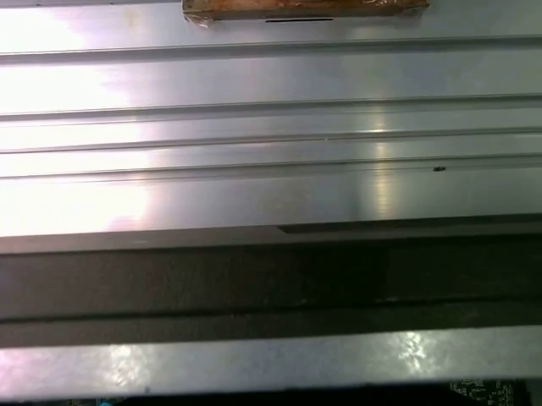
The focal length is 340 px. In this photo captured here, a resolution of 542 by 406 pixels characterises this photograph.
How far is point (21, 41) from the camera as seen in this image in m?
0.217

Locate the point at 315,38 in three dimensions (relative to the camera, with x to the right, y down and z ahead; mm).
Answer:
(30, -111, 221)

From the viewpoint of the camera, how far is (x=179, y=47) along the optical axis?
219mm

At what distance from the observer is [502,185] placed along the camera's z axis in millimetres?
232

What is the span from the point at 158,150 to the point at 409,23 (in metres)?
0.187

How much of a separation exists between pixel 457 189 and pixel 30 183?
0.952 ft

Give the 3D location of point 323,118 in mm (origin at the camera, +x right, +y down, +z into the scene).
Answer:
(36, -59, 225)

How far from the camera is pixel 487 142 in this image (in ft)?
0.753

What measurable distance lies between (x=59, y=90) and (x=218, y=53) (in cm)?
10.6

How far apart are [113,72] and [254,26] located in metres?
0.098

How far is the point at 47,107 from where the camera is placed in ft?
0.712

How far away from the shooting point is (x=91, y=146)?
0.222m

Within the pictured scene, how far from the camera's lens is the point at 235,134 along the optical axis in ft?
0.736

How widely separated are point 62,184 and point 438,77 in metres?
0.262

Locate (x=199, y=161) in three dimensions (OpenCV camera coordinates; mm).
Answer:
(-47, -30, 225)

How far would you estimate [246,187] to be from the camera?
228 millimetres

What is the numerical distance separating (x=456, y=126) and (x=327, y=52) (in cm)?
10.1

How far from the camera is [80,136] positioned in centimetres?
22.1
